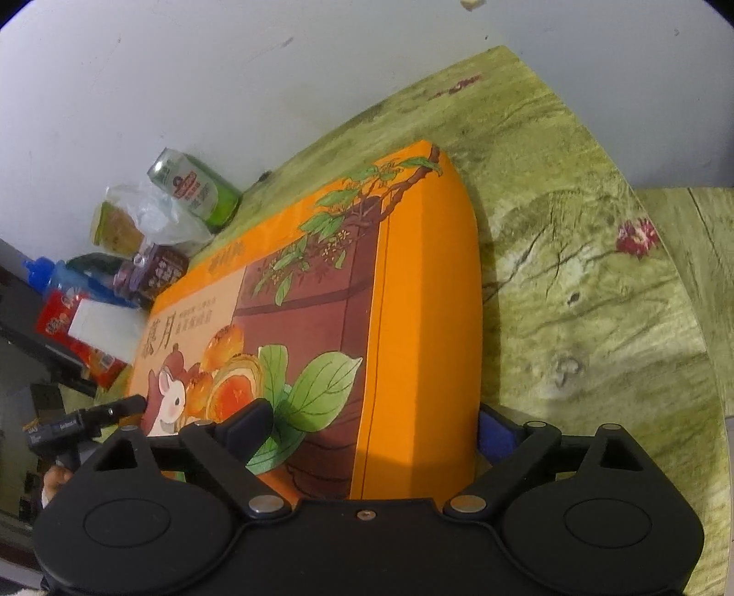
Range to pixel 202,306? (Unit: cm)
~28.0 cm
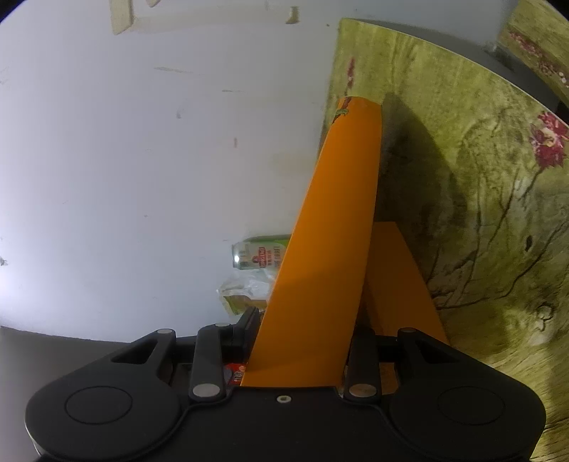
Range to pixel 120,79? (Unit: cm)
~29.6 cm
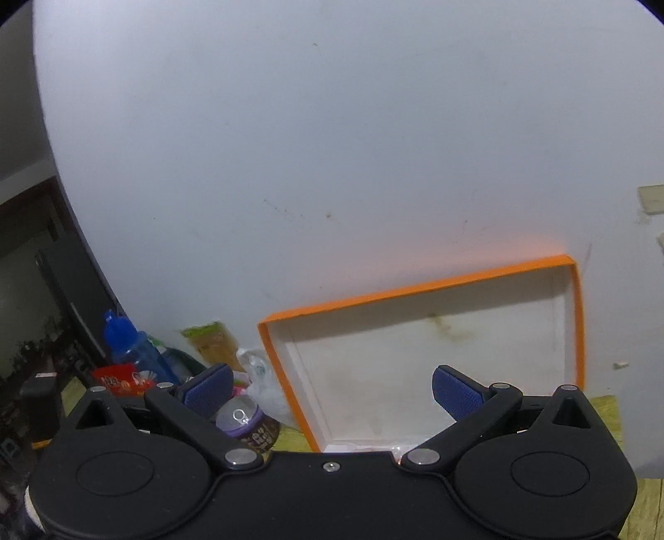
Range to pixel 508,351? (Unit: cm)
~33.4 cm
